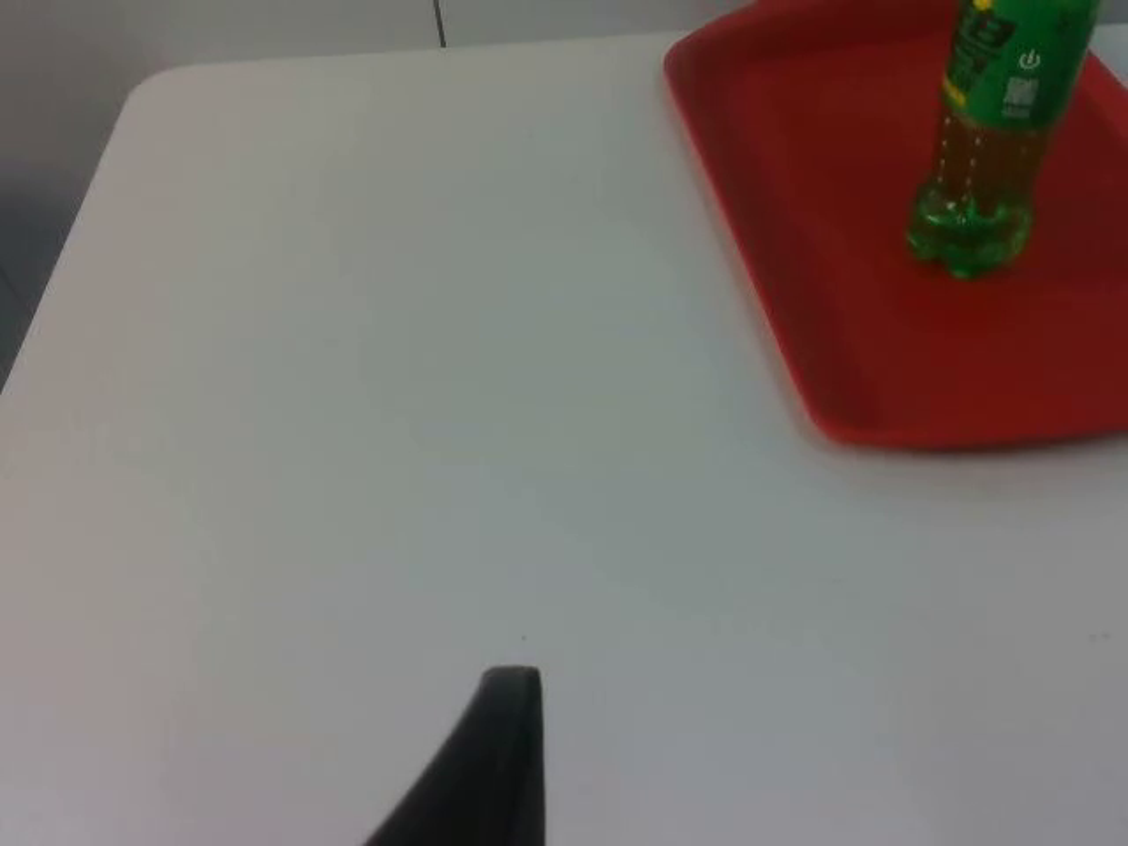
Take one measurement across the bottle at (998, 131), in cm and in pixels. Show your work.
True size ≈ 4.8 cm
Endpoints: (941, 118), (1047, 143)
Size in pixels = sqrt((1047 - 941)^2 + (143 - 118)^2) = 109 px
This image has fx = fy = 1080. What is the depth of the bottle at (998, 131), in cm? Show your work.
Depth = focal length * true size / size in pixels = 1080 * 4.8 / 109 = 47.6 cm
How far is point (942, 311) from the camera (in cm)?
54.7
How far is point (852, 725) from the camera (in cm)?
41.1
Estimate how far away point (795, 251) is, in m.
0.583
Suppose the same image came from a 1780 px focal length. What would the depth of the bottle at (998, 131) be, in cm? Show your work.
Depth = focal length * true size / size in pixels = 1780 * 4.8 / 109 = 78.4 cm
